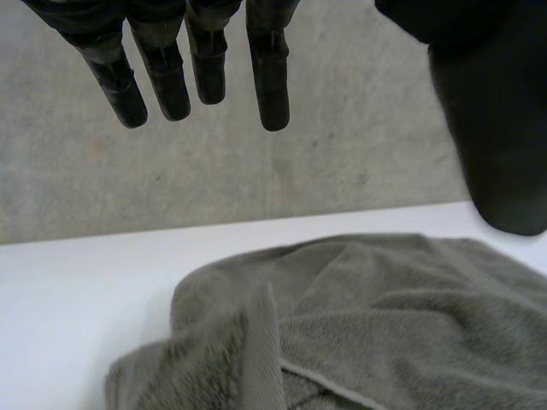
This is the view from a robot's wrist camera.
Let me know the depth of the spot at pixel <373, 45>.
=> 0.656 meters
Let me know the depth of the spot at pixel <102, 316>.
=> 0.372 meters
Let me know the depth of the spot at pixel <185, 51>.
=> 0.570 meters
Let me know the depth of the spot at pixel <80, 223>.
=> 0.601 meters
